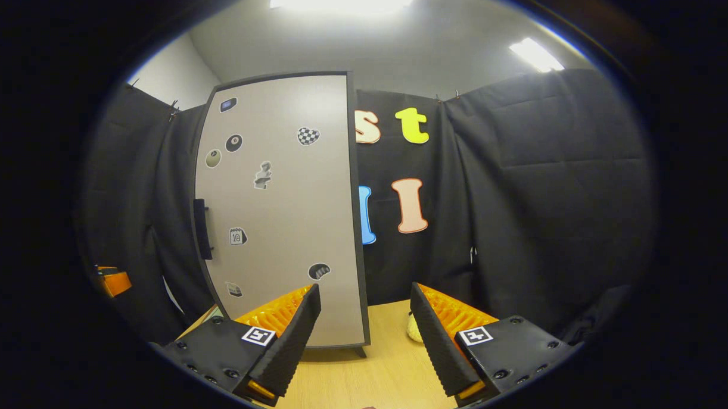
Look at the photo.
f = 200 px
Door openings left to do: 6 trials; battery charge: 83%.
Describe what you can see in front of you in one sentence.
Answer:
My two open gripper fingers point toward a light grey cabinet door with stickers on it, standing on a wooden surface in front of black curtains with colourful letters attached.
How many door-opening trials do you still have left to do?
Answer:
I have 6 trials left to do.
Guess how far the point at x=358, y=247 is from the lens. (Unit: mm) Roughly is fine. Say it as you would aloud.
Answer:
Three hundred eighty-five millimetres.
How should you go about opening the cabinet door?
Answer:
Grip the dark handle on its left side firmly and pull gently, letting the door swing rather than forcing it.
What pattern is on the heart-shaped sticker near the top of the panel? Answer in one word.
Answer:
Checkered
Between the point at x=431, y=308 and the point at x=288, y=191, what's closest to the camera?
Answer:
The point at x=431, y=308.
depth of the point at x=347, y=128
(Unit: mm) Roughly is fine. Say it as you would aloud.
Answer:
Three hundred seventy-five millimetres.
